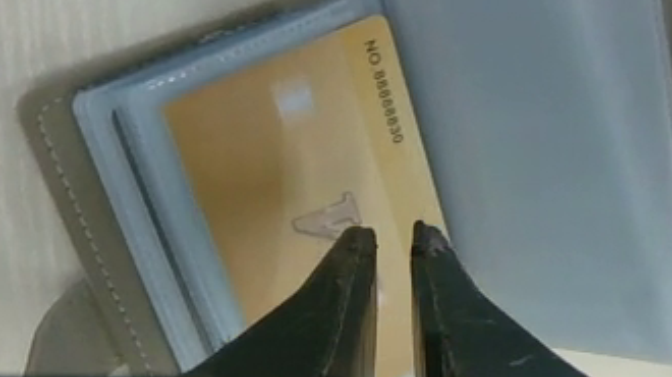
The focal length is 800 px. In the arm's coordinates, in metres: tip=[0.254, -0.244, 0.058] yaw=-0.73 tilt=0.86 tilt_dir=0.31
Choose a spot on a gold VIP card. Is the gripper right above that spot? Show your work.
Gold VIP card: at (302, 143)
Spot straight below the gripper: (309, 205)
Error right in the image: about -0.002 m
Error up in the image: about 0.014 m
Image right, in the arm's axes = (cos(yaw), sin(yaw)) = (cos(-0.73), sin(-0.73)) = (0.745, -0.667)
Image up, in the arm's axes = (-sin(yaw), cos(yaw)) = (0.667, 0.745)
Move = error right * image right + error up * image up = -0.002 * (0.745, -0.667) + 0.014 * (0.667, 0.745) = (0.008, 0.012) m
New position = tip + move = (0.254, -0.244) + (0.008, 0.012) = (0.262, -0.232) m
Length of the move = sqrt(0.008^2 + 0.012^2) = 0.014 m
Lined up (within 0.02 m)? 0.014 < 0.02, so yes
